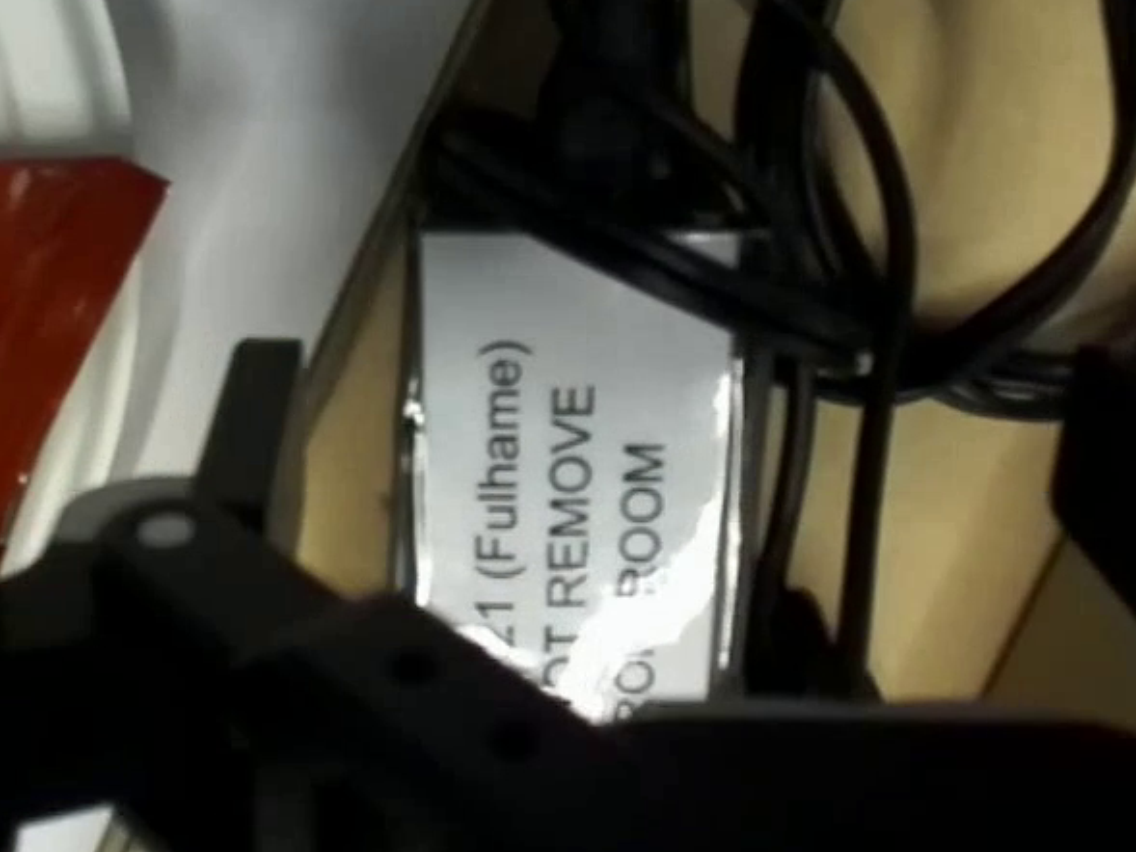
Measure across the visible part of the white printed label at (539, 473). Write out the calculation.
Real size ~ 4.2 cm
Edge pixels: (408, 472), (731, 476)
Apparent size = sqrt((731 - 408)**2 + (476 - 472)**2) = 323 px
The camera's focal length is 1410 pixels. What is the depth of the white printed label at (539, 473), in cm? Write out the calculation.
Depth = focal length * real size / apparent size = 1410 * 4.2 / 323 = 18.3 cm
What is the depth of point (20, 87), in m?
0.196
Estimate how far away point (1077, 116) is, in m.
0.224
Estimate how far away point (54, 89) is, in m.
0.196
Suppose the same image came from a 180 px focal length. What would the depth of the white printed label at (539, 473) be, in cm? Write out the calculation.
Depth = focal length * real size / apparent size = 180 * 4.2 / 323 = 2.3 cm
